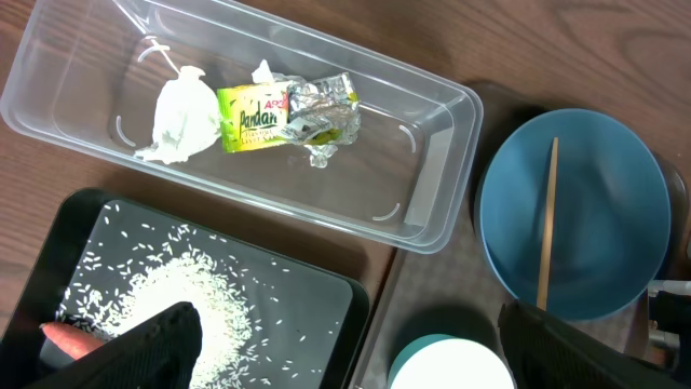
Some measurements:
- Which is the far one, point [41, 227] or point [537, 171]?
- Point [537, 171]
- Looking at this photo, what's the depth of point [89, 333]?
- About 31 centimetres
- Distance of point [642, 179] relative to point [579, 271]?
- About 11 centimetres
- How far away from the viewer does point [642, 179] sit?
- About 35 centimetres
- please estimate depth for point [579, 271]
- About 37 centimetres
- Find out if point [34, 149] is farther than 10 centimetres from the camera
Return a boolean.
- True
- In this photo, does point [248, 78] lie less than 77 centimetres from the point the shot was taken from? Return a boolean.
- True
